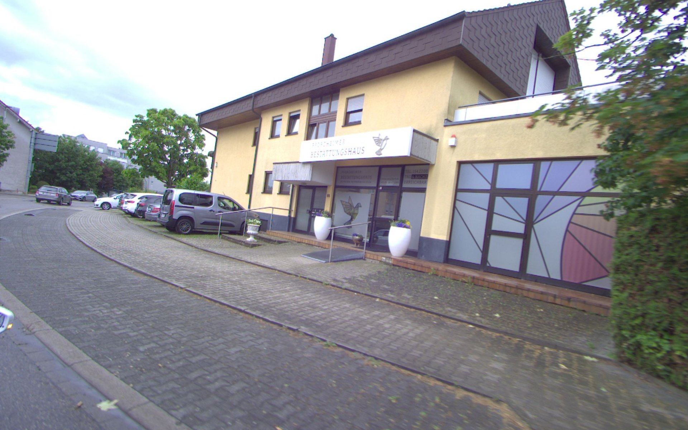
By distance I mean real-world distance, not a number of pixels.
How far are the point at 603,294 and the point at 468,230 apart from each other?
11.1 ft

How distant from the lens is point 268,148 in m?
18.6

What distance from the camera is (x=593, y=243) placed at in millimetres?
7729

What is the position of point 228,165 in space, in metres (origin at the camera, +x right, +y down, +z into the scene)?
(-7.93, -3.89, 24.04)

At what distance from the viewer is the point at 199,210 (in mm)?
14792

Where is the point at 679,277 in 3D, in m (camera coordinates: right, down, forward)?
(3.47, 0.53, 3.67)

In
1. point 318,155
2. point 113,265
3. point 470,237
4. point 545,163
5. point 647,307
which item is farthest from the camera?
point 318,155

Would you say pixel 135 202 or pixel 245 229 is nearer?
pixel 245 229

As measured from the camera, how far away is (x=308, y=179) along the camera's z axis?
13347 millimetres

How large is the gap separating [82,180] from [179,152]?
30482 mm

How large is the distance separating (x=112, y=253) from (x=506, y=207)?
9901 mm

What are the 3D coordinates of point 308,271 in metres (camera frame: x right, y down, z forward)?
(-0.91, 1.12, 8.70)

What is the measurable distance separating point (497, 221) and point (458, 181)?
164 cm

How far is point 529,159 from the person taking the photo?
8803 mm

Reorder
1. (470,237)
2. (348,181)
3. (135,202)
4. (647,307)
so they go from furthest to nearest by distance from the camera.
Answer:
(135,202) > (348,181) > (470,237) > (647,307)

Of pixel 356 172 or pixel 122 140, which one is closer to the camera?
pixel 356 172

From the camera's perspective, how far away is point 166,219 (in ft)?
47.4

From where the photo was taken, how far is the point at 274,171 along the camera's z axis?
50.2 ft

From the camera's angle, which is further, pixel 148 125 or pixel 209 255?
pixel 148 125

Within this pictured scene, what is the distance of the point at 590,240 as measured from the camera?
7.76m

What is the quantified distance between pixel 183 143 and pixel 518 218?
3567 cm

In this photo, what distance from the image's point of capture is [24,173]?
46674 mm

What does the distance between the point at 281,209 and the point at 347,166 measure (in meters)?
4.74
